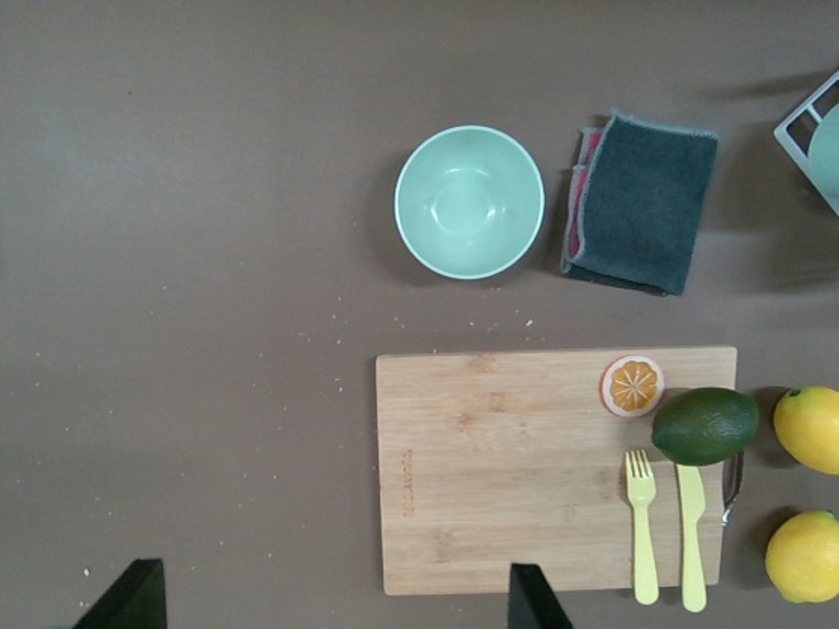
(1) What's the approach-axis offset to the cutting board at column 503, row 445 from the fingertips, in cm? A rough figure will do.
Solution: The cutting board at column 503, row 445 is 37 centimetres ahead.
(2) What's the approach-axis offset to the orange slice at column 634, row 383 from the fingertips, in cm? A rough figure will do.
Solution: The orange slice at column 634, row 383 is 36 centimetres ahead.
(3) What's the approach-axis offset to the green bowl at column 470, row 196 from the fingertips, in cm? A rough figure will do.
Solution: The green bowl at column 470, row 196 is 36 centimetres ahead.
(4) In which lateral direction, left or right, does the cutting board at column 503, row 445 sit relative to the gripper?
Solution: Should be right.
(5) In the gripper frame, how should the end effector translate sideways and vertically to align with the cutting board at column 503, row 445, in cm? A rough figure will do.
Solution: Shift 13 centimetres to the right and 6 centimetres down.
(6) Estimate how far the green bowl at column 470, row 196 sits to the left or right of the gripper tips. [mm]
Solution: 90 millimetres to the right, roughly.
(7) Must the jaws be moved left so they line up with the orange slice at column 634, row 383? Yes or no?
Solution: No.
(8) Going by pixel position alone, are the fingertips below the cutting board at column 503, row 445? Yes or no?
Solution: Yes.
